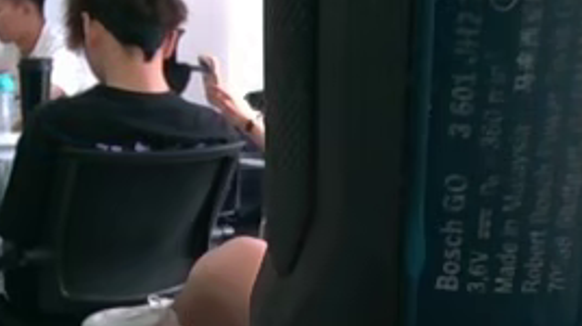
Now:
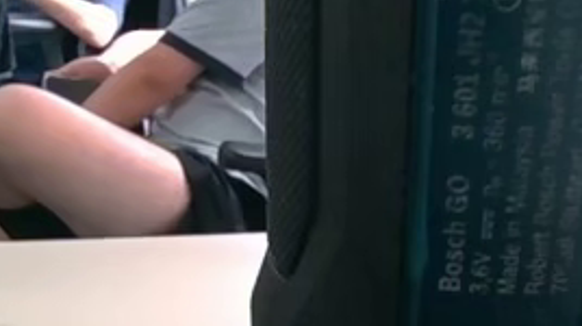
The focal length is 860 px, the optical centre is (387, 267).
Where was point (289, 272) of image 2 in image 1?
on the gripper
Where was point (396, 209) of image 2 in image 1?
on the gripper
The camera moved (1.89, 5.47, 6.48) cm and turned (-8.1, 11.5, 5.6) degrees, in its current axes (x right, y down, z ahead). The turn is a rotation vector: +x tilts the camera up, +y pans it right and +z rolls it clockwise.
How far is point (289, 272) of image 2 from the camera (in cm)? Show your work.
Match in image 1: it moves with the camera, so can't triangulate
Depth by eye ≈ 6.7 cm
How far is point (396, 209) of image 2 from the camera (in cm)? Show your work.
Match in image 1: it moves with the camera, so can't triangulate
Depth by eye ≈ 6.0 cm
